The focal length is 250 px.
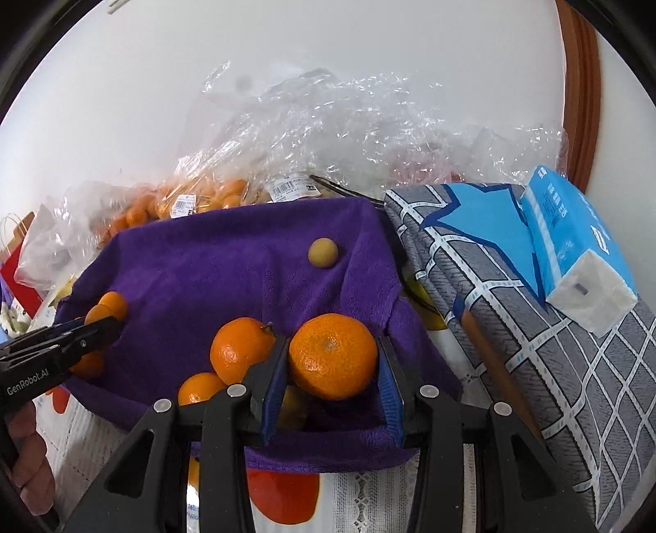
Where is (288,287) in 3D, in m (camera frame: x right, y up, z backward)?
(-0.034, -0.006, -0.195)

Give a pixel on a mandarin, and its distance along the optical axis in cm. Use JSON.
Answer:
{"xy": [332, 355], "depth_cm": 9.8}

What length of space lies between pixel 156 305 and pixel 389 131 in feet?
1.100

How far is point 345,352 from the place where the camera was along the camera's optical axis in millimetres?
99

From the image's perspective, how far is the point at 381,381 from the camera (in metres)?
0.097

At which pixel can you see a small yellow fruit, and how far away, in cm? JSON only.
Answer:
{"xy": [323, 252], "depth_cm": 20.1}

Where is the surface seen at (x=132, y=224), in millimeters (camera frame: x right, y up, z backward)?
(-327, 89, -309)

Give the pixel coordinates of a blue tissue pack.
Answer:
[574, 246]

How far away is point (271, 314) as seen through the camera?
17.6cm

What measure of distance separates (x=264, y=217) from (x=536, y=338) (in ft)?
0.795

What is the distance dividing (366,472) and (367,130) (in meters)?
0.351

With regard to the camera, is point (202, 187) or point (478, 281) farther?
point (202, 187)

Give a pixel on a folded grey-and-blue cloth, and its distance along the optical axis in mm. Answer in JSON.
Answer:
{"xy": [533, 312], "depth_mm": 112}

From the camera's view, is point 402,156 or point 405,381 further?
point 402,156

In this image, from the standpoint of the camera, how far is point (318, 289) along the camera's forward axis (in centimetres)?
18.6

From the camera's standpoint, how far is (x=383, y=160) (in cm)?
28.4

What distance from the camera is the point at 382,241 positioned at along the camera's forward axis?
0.180 m

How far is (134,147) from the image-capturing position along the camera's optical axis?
319 millimetres

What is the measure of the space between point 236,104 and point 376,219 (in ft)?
0.952

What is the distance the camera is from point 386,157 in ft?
0.939

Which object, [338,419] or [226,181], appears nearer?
[338,419]
